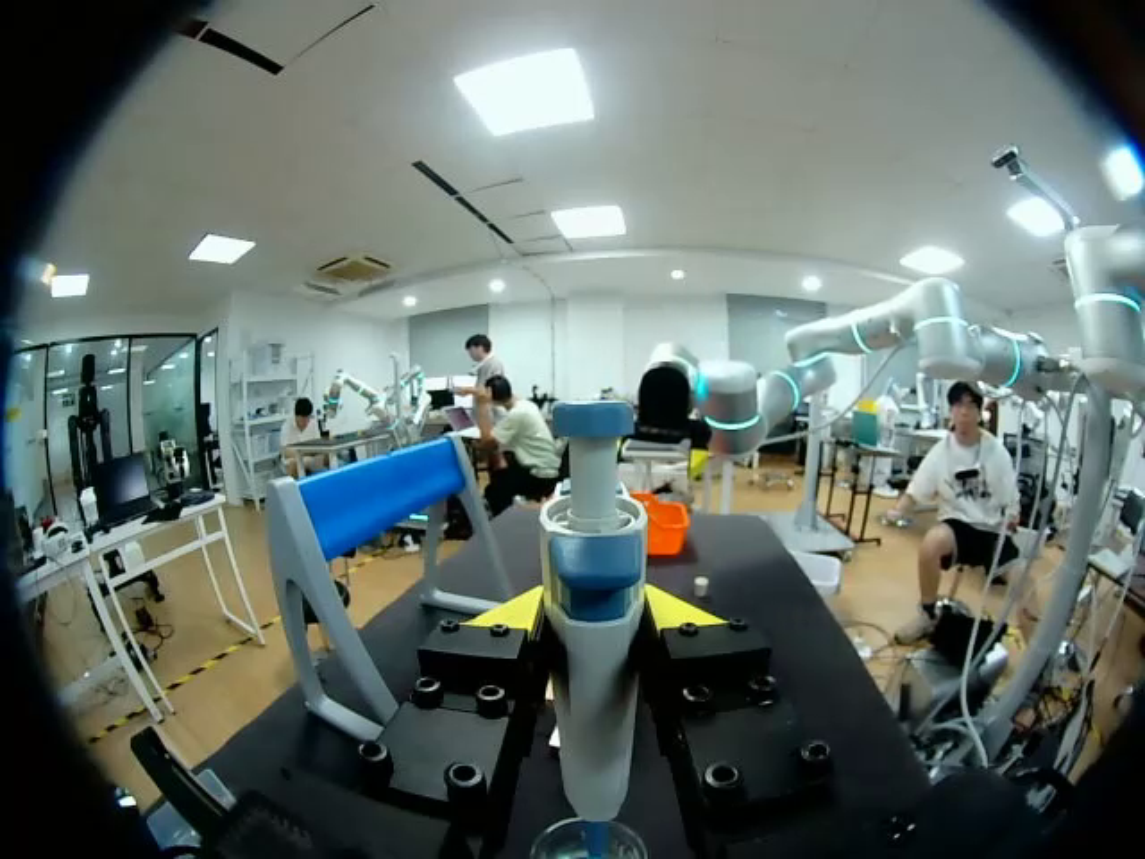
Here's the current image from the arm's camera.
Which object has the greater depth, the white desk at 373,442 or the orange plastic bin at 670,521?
the white desk

